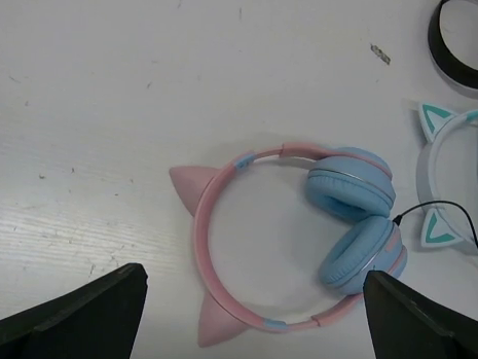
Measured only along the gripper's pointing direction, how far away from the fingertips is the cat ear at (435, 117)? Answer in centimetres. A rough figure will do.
31 centimetres
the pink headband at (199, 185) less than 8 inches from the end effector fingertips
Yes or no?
No
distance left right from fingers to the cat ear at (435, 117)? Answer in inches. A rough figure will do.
8 inches right
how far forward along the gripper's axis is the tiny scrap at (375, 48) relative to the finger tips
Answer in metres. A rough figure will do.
0.39 metres
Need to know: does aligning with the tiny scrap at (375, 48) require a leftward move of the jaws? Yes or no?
No
